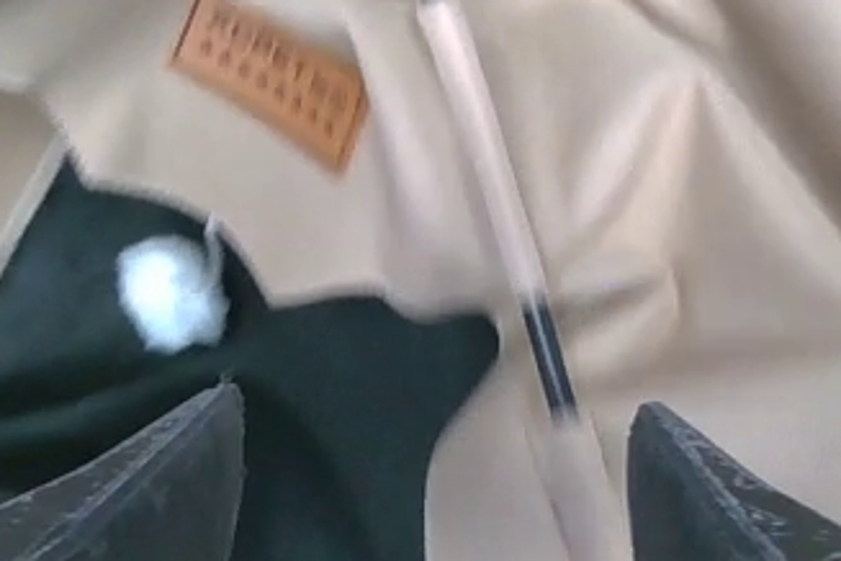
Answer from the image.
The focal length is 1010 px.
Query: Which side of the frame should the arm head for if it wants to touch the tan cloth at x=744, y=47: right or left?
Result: Right.
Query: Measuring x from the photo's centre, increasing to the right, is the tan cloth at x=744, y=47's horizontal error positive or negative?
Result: Positive.
